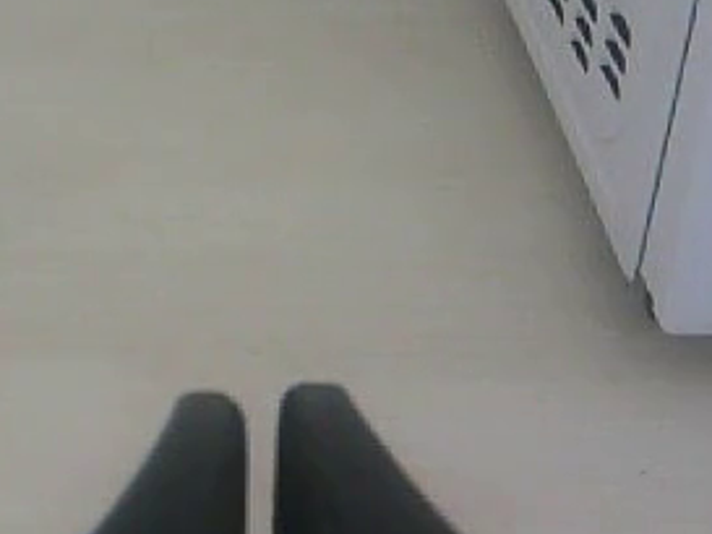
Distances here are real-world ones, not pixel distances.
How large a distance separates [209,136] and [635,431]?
218 millimetres

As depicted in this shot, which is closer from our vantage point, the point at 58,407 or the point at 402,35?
the point at 58,407

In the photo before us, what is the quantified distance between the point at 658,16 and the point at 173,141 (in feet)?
0.68

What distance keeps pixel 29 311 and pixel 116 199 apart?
7.4cm

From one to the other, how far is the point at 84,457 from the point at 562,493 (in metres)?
0.14

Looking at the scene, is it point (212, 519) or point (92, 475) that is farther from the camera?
point (92, 475)

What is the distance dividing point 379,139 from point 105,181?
11.8cm

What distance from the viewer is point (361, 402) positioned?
0.41 m

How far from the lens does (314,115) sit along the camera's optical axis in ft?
1.81

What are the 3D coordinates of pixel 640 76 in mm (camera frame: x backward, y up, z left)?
(-423, 62, -92)

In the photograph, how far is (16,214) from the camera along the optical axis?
0.47m

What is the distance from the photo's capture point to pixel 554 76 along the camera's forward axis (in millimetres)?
527

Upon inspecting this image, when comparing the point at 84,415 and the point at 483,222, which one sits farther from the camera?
the point at 483,222

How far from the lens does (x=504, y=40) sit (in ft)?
2.05

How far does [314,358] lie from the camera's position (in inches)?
16.53

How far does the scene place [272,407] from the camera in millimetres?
112

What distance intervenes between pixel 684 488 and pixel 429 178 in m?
0.17

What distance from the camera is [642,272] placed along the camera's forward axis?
41.5cm

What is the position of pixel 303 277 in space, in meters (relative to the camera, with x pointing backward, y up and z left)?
(-0.455, -0.004, 0.019)

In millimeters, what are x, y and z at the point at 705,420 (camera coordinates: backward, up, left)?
(-409, -47, -107)

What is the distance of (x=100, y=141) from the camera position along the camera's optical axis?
1.701 ft

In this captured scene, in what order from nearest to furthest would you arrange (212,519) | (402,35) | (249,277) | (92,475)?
1. (212,519)
2. (92,475)
3. (249,277)
4. (402,35)

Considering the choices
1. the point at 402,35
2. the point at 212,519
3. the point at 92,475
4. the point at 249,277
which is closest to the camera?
the point at 212,519
